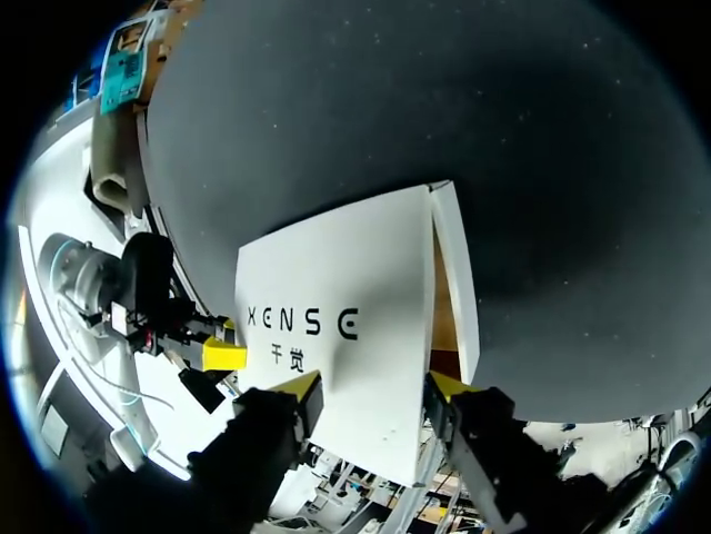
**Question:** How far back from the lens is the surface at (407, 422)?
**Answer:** Approximately 103 mm.

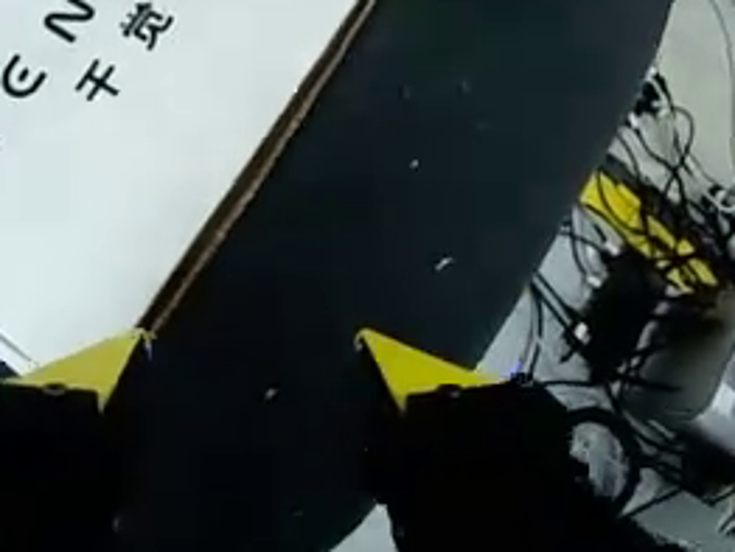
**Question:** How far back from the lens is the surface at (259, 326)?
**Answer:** Approximately 210 mm.

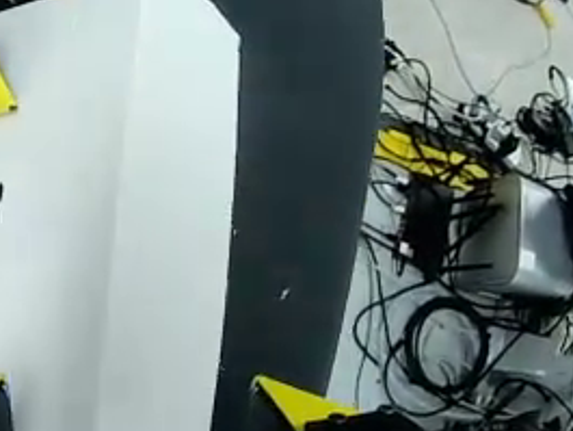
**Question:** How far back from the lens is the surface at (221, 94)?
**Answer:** Approximately 166 mm.

